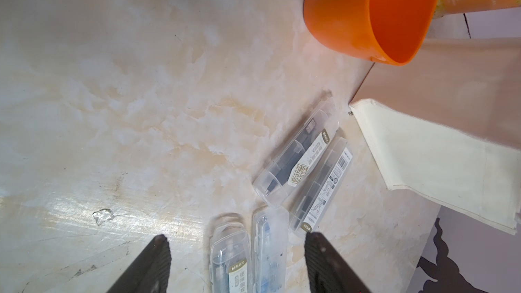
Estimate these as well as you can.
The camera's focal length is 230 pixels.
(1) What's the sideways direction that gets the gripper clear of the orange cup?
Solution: left
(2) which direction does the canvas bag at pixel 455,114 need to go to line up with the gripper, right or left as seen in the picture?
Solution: left
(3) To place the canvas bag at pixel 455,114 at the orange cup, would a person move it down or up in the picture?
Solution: up
